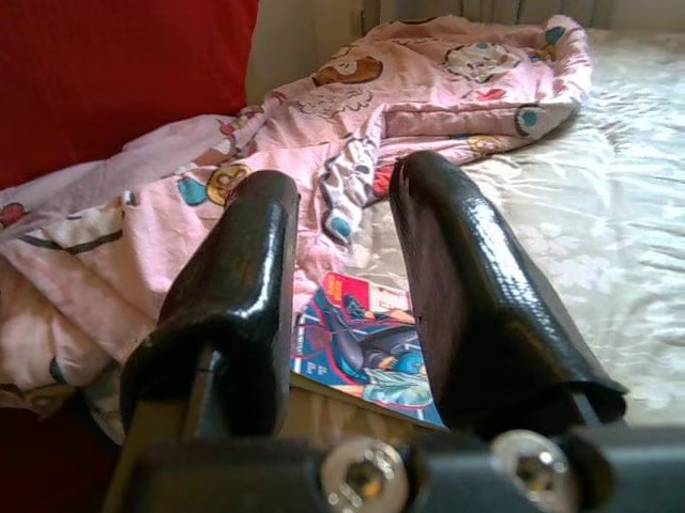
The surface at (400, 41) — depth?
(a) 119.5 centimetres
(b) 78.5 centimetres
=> (a)
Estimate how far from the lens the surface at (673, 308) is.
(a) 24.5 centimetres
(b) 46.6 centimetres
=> (b)
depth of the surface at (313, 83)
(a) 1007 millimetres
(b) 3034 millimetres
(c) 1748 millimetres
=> (a)
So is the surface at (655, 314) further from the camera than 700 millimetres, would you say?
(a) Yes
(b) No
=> (b)
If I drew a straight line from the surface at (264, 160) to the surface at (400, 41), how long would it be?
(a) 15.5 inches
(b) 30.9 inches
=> (b)
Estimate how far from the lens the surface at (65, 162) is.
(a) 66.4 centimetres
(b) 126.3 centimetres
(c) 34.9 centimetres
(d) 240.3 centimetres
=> (a)
